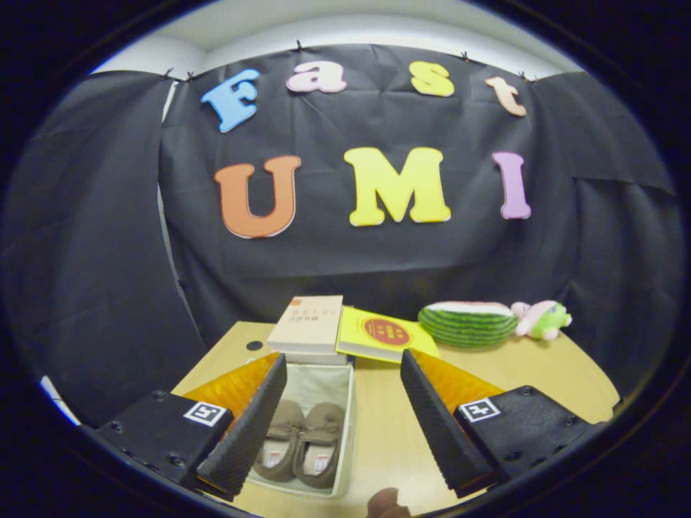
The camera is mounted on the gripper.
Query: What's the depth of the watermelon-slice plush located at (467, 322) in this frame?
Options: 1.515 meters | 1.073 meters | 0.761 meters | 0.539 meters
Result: 0.539 meters
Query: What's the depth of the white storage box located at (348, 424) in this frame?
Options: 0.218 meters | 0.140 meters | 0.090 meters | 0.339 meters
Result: 0.218 meters
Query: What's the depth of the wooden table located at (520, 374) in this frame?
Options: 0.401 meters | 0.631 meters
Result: 0.401 meters
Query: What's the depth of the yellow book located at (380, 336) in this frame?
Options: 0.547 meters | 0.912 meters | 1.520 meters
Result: 0.547 meters
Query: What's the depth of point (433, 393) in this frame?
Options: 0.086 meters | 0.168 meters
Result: 0.086 meters
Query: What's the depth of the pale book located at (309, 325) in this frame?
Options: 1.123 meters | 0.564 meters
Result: 0.564 meters
